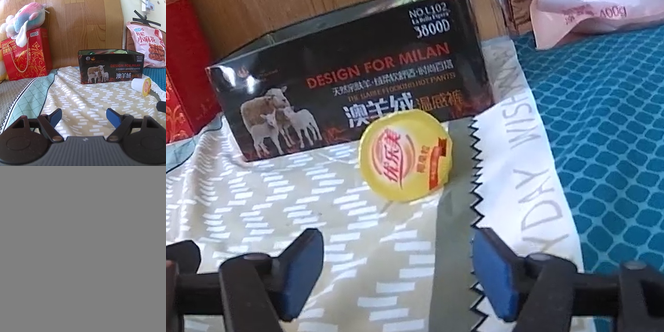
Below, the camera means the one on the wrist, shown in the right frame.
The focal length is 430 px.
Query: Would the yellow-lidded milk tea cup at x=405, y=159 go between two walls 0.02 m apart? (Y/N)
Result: N
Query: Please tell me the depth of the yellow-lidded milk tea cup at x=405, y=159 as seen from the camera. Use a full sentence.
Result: The yellow-lidded milk tea cup at x=405, y=159 appears at a camera distance of 22.1 cm.
